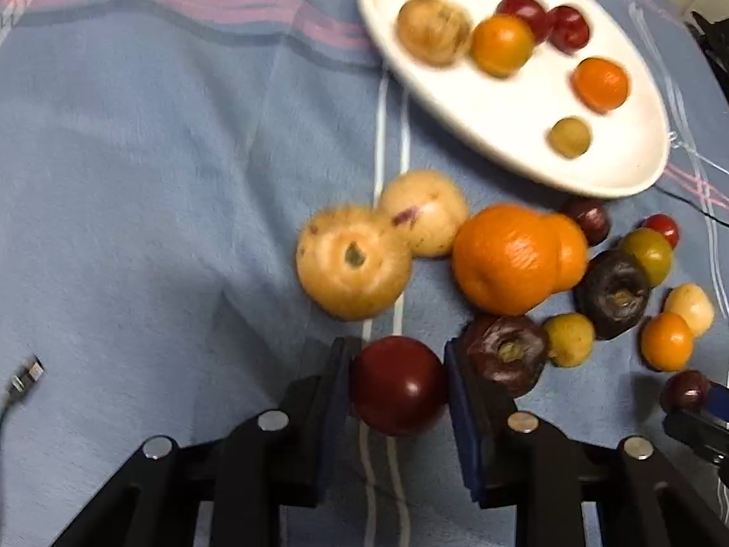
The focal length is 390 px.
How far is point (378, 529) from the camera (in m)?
0.131
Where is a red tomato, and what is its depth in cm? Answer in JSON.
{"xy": [397, 380], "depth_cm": 10.7}
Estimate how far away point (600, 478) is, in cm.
6.2
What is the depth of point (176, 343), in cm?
13.3
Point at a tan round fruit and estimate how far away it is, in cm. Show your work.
Pixel: (352, 257)
Edge pixels: (318, 213), (385, 309)
Apparent span = √((385 - 318)² + (309 - 213)²) = 117 px
Actual span ≈ 4.5 cm
Depth = focal length × actual span / apparent span = 390 × 4.5 / 117 = 15.0 cm
